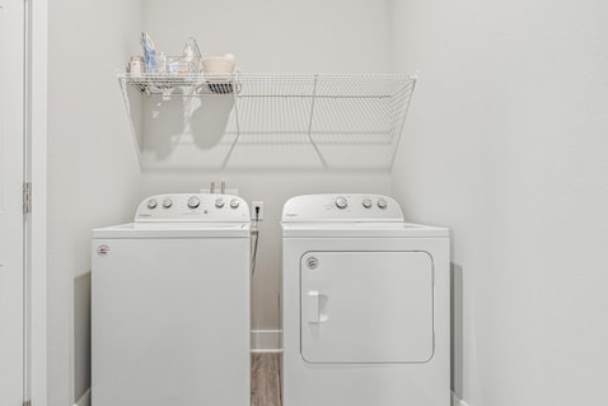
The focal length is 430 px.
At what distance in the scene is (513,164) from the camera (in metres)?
1.40

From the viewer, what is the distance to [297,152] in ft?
8.74

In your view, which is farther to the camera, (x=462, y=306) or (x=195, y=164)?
(x=195, y=164)

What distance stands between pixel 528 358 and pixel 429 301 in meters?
0.46

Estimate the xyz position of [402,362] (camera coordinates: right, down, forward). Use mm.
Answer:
(381, 622, 1750)

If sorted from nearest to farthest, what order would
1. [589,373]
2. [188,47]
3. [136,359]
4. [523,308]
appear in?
[589,373], [523,308], [136,359], [188,47]

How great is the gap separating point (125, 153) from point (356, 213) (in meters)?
1.29

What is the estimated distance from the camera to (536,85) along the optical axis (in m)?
1.29

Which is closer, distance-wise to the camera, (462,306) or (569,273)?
(569,273)

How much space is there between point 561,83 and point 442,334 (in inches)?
40.3

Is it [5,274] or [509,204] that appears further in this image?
[509,204]

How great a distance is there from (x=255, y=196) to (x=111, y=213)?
2.89ft

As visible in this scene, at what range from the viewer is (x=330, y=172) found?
2.68 m

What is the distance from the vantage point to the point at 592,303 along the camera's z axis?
1.09m

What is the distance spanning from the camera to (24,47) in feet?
4.12

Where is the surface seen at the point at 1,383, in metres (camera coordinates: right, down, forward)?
(-0.86, 0.51, 1.18)

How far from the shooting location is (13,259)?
1.22 meters

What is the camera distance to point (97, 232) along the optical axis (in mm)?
1619

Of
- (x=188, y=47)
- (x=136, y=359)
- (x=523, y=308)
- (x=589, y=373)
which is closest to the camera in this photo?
(x=589, y=373)

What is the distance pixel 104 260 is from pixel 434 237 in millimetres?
1292

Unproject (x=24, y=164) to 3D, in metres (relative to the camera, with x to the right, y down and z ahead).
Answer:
(-0.86, -0.12, 1.27)

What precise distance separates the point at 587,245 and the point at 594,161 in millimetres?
202

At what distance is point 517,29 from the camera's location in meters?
1.37
